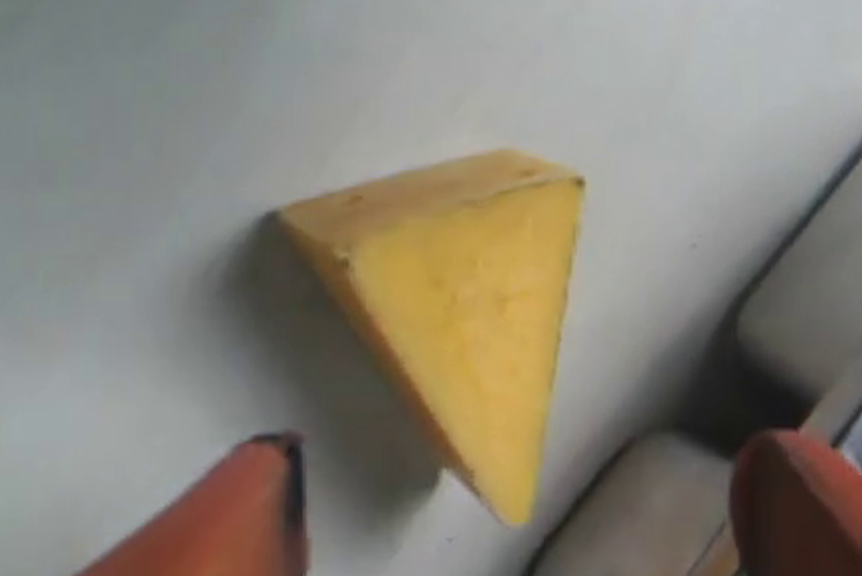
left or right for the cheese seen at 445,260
Left

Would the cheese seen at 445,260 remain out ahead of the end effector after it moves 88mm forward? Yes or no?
No

